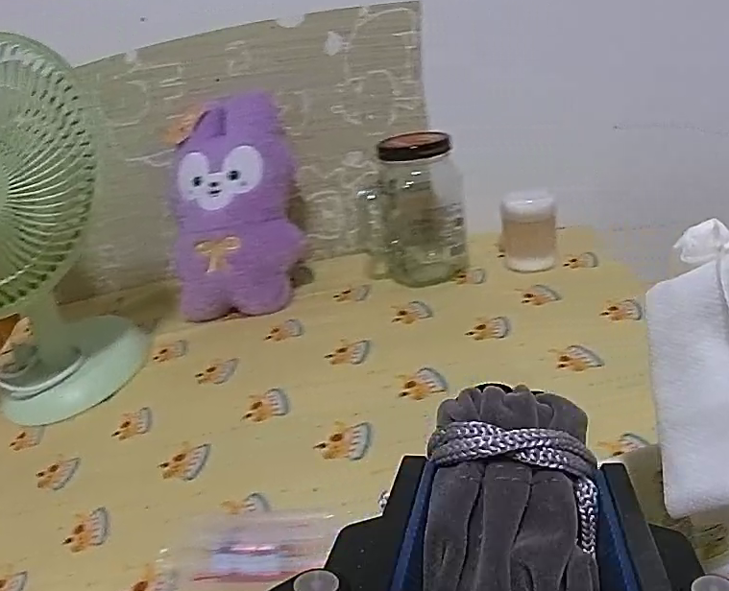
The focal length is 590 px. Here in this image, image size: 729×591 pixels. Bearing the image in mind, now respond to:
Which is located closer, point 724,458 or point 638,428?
point 724,458

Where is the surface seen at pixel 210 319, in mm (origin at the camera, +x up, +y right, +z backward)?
(-24, -161, -602)

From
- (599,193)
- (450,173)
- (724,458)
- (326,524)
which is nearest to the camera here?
(724,458)

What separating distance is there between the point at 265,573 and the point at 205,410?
0.642 feet

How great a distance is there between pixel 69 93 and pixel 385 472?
359 millimetres

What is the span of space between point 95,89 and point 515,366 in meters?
0.544

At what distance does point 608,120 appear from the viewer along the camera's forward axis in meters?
0.650

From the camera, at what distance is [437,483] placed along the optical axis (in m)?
0.109

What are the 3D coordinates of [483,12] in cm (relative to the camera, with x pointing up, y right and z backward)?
(31.6, 11.7, -59.7)

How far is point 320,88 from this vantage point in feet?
2.051

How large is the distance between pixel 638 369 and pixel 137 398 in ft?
1.350

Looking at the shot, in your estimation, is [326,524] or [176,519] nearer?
[326,524]

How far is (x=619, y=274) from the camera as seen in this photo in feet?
1.782

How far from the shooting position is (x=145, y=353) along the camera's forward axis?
556 millimetres

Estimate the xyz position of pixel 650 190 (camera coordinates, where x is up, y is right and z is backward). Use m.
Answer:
(0.140, 0.362, -0.688)

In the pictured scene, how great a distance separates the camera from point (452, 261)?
0.587m

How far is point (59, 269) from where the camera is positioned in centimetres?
44.8

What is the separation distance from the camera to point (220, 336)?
1.858ft

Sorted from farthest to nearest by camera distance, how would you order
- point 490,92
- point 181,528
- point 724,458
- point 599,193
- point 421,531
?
point 599,193 → point 490,92 → point 181,528 → point 724,458 → point 421,531

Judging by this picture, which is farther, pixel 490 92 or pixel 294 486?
pixel 490 92

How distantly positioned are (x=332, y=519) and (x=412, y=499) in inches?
9.61

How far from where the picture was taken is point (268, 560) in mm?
282

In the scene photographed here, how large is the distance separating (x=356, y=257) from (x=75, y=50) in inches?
16.61
